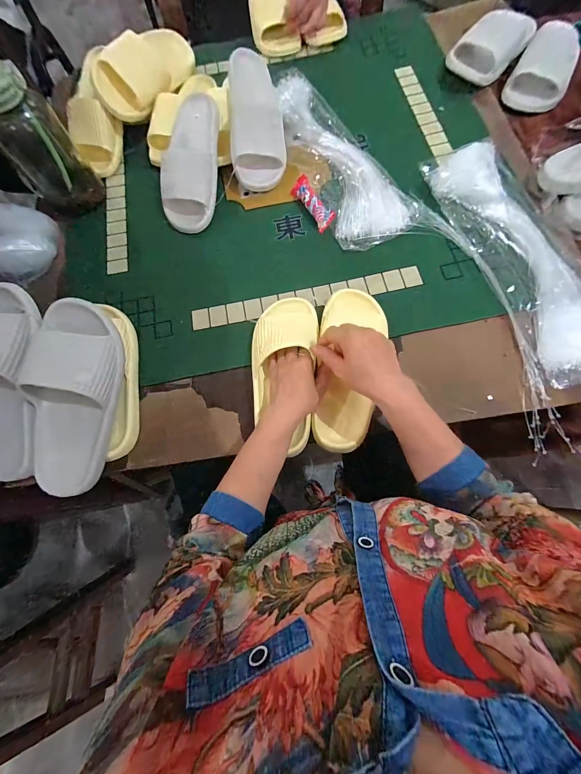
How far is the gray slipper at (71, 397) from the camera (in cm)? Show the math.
Edges: (89, 301), (49, 495)
True span across the view ≈ 26.5 cm
Span in the image = sqrt((89 - 49)^2 + (495 - 301)^2) = 198 px
Focal length ≈ 290 px
Depth = focal length * true span / span in the image = 290 * 26.5 / 198 = 38.8 cm
